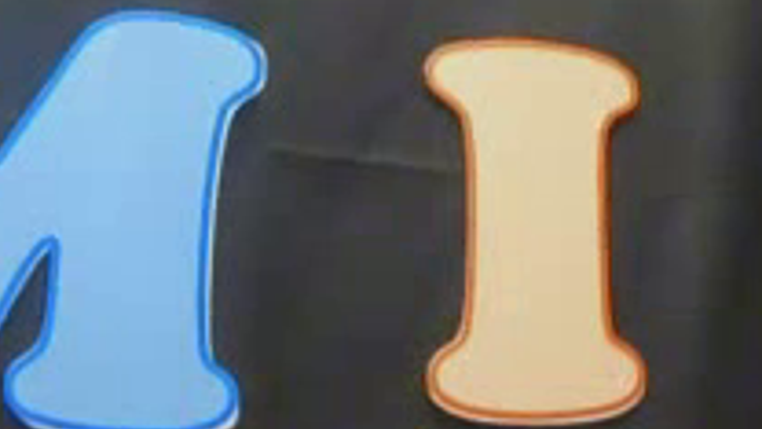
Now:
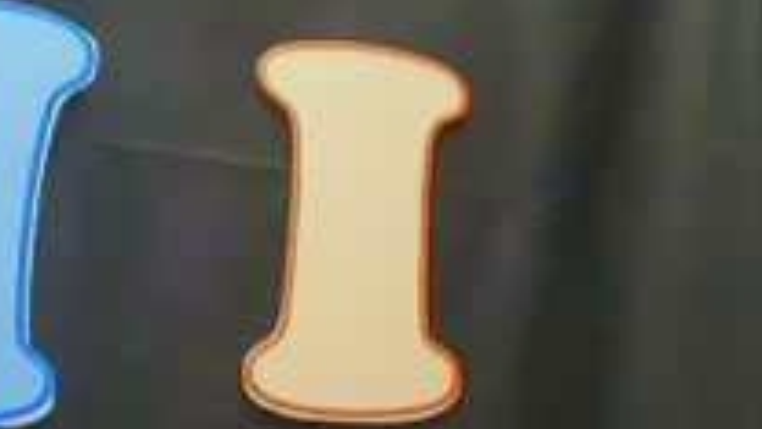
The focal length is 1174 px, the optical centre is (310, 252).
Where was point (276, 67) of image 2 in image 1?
[445, 68]
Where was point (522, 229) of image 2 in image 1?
[698, 221]
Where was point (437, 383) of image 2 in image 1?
[622, 381]
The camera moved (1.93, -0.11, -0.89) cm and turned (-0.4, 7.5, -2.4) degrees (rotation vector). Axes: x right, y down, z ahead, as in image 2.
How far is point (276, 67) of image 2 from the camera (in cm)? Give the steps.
Match in image 1: (445, 68)
Lens distortion: too large to triangulate
Estimated depth ≈ 82.5 cm
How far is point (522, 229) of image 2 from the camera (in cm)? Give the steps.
Match in image 1: (698, 221)
Lens distortion: too large to triangulate
Estimated depth ≈ 89.1 cm
